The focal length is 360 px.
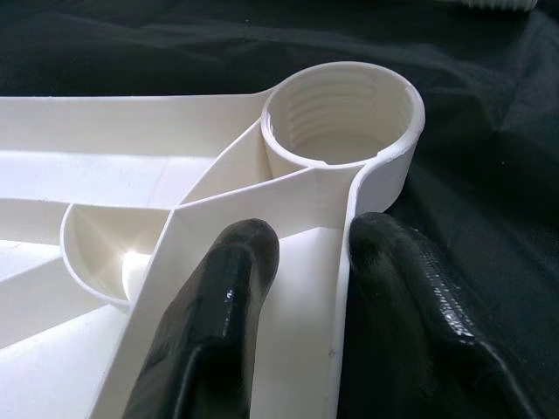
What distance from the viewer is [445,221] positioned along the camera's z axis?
0.129 meters

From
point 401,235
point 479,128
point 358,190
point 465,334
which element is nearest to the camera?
point 465,334

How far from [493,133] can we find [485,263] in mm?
61

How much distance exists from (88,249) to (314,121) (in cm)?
10.6

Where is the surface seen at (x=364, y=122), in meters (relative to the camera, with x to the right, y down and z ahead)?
(0.036, -0.038, 0.152)

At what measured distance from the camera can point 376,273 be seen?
7.9 centimetres

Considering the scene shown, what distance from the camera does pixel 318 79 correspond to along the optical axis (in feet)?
0.461

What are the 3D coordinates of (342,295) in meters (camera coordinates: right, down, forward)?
(0.016, 0.022, 0.092)

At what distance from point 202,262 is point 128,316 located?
1.81 inches

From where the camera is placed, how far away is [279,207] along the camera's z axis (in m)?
0.126

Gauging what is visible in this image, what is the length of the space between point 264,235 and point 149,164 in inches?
4.95

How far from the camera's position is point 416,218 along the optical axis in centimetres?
13.4

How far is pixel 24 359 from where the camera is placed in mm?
135

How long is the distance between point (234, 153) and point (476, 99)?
0.358 ft

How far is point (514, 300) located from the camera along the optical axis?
0.351ft

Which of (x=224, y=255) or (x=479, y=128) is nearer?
(x=224, y=255)

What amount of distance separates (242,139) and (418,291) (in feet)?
0.325

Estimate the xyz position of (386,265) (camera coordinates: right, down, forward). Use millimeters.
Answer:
(22, 12, 75)

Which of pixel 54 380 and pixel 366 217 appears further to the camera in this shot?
pixel 54 380

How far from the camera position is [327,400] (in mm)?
73

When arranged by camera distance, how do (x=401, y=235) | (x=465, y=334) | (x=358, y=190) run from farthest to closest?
1. (x=358, y=190)
2. (x=401, y=235)
3. (x=465, y=334)

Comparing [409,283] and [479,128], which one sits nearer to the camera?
[409,283]

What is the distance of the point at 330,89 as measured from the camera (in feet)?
0.469
